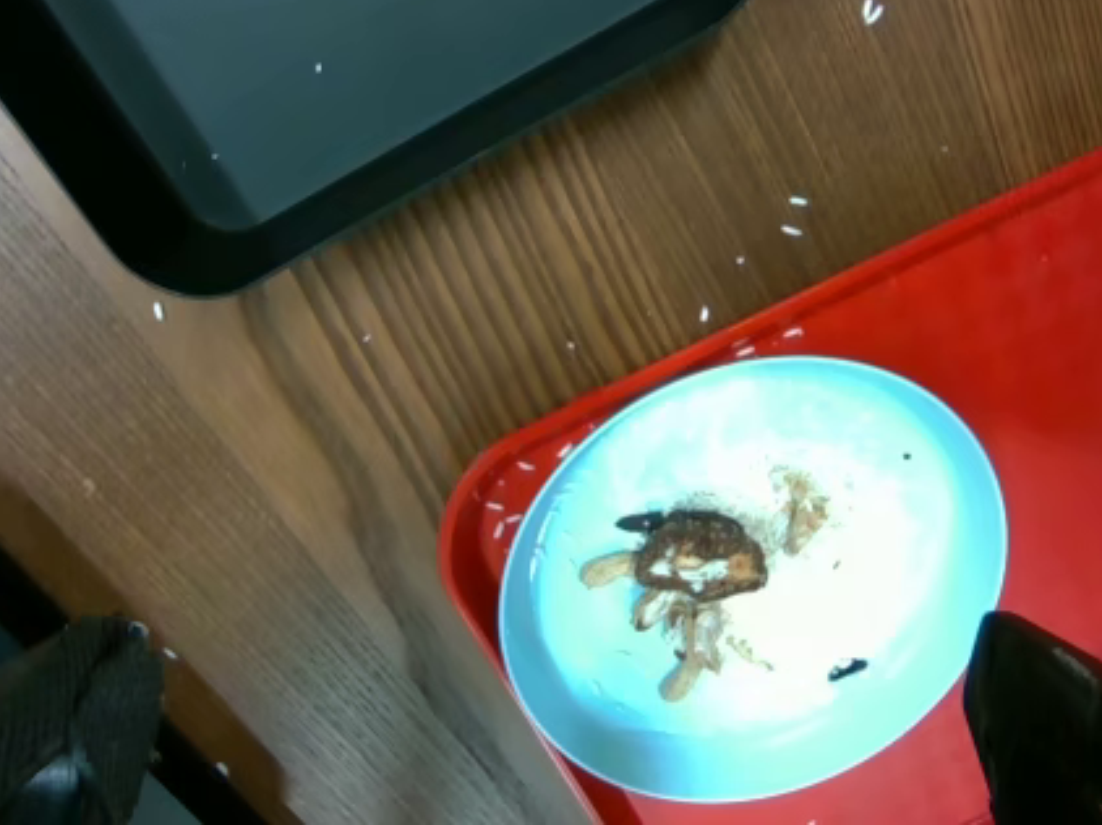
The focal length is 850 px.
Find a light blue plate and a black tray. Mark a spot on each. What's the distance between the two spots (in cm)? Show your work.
Light blue plate: at (755, 737), depth ~ 33.6 cm
Black tray: at (204, 254), depth ~ 24.3 cm
Offset in the image plane ~ 25.5 cm
Depth offset = 33.6 - 24.3 = 9.3 cm
Total distance = sqrt(offset in the image plane**2 + depth offset**2) = sqrt(25.5**2 + 9.3**2) = 27.1 cm
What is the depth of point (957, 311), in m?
0.295
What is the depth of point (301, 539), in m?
0.295
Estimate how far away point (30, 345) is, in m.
0.261
